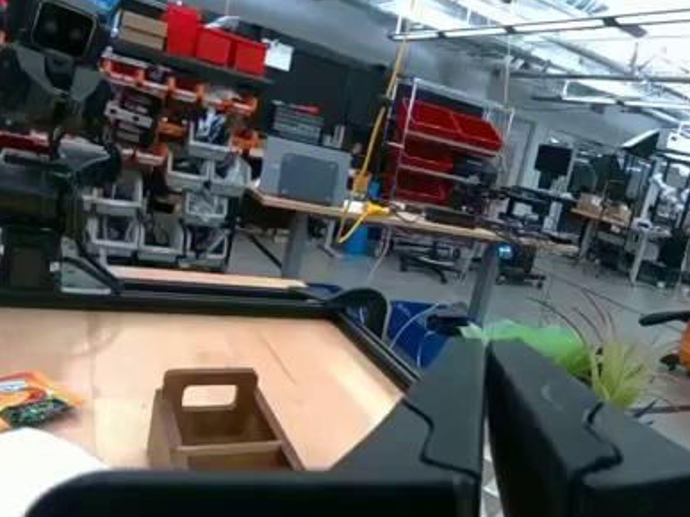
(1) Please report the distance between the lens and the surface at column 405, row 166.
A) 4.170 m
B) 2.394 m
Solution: A
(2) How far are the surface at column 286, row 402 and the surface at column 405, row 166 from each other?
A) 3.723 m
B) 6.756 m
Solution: A
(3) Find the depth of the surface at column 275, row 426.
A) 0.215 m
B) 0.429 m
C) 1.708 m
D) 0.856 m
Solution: B
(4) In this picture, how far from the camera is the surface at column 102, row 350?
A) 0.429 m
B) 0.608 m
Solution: B
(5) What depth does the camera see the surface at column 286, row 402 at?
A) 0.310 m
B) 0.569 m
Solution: B
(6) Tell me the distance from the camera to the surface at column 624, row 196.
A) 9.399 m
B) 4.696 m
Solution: B
